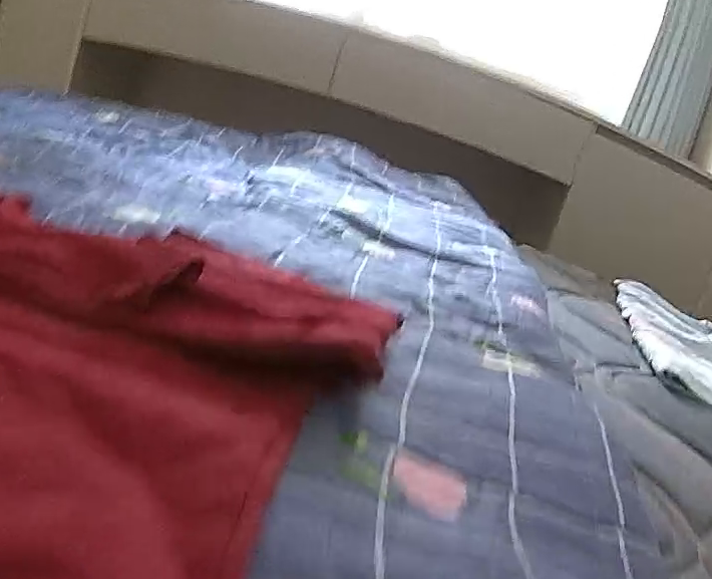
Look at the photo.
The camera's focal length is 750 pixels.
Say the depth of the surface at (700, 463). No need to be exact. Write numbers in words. Sixty-five centimetres.
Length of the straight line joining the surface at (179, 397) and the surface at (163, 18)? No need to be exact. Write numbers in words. One hundred eighty centimetres.
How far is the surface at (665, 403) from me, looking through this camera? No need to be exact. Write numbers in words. Seventy-nine centimetres.
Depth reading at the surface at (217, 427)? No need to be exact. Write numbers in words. Thirty centimetres.
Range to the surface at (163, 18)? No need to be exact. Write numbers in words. One hundred eighty-nine centimetres.
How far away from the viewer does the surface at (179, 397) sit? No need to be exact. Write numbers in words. Thirty-two centimetres.
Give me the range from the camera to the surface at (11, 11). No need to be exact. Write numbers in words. One hundred eighty-seven centimetres.
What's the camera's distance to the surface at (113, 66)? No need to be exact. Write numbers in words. Two hundred ten centimetres.
